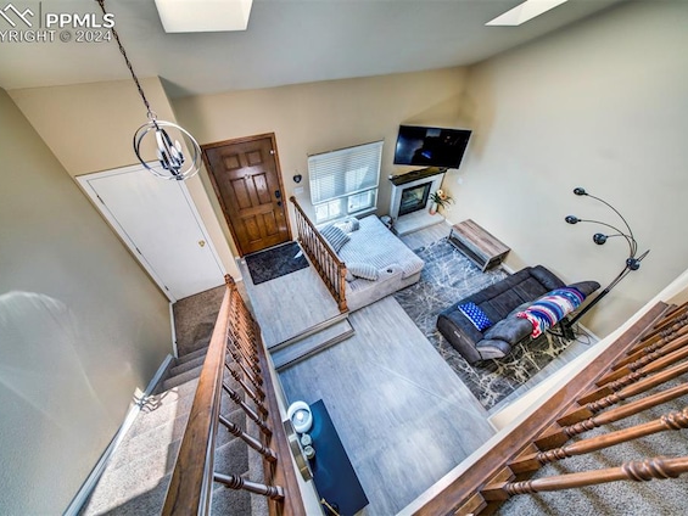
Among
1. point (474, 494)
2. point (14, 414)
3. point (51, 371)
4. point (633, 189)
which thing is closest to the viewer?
point (474, 494)

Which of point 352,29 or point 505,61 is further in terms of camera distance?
point 505,61

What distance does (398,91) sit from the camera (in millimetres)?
4021

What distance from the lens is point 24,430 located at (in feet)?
4.56

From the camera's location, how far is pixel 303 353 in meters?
3.29

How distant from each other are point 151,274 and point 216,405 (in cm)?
315

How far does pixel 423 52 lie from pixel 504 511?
4.03 metres

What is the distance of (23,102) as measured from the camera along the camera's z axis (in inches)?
86.6

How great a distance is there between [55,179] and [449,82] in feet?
17.2

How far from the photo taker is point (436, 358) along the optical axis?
3.30m

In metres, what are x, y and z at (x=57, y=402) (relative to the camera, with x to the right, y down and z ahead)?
(-1.72, 0.87, 1.62)

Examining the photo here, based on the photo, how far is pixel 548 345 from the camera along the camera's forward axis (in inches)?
136

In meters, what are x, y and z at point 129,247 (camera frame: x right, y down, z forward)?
(-2.55, -0.12, 3.19)

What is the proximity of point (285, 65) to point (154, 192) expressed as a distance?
6.64 feet

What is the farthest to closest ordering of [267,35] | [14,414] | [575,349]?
[575,349], [267,35], [14,414]

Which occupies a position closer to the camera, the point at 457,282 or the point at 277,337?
the point at 277,337

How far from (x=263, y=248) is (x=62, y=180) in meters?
2.51

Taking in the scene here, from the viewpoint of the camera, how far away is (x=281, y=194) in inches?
165

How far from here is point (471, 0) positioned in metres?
2.03

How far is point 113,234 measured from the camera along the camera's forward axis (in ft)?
9.84

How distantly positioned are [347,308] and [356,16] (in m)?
3.07

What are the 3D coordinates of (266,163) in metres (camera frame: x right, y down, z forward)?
(-1.12, -1.38, 3.82)

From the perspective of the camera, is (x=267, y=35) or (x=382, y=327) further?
(x=382, y=327)
